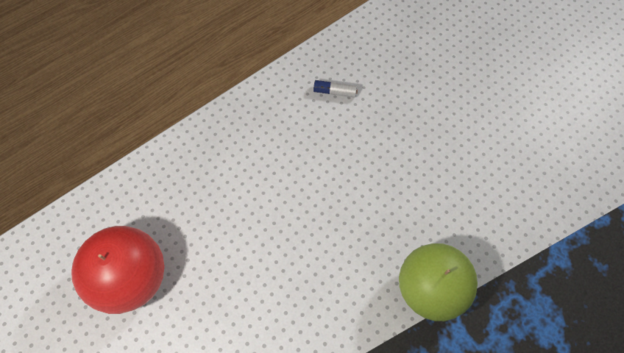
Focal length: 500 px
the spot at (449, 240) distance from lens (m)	0.526
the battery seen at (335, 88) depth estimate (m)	0.587
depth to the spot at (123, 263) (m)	0.442
